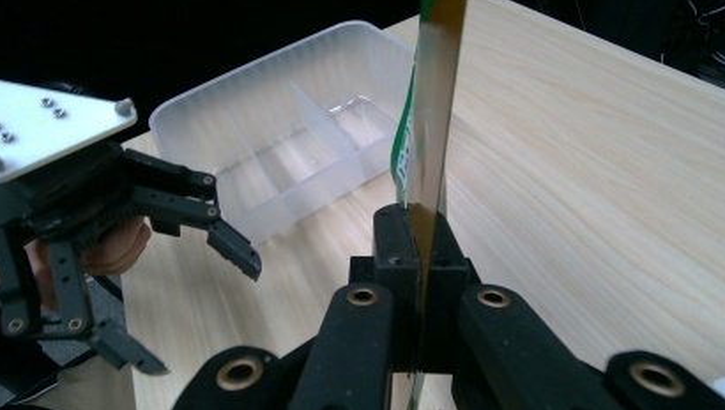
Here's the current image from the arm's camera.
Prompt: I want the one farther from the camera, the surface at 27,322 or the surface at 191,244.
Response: The surface at 191,244.

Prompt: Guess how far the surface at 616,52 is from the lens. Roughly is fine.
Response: 45 cm.

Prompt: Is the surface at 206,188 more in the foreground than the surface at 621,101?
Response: Yes.

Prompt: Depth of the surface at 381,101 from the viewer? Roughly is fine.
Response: 45 cm.

